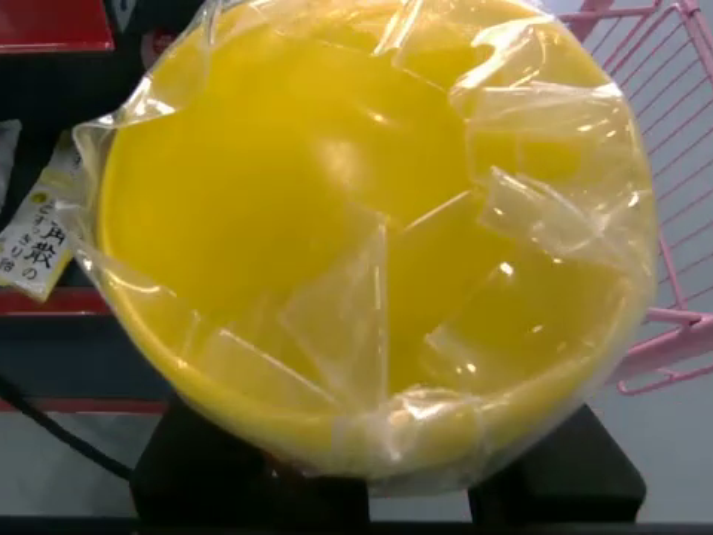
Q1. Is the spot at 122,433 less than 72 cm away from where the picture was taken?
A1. no

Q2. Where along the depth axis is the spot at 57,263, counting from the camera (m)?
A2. roughly 0.624 m

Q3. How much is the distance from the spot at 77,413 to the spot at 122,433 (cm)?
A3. roughly 11.0 cm

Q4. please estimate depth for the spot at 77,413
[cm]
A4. roughly 101.7 cm

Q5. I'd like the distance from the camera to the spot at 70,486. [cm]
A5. roughly 96.7 cm

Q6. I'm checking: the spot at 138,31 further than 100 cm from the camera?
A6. no

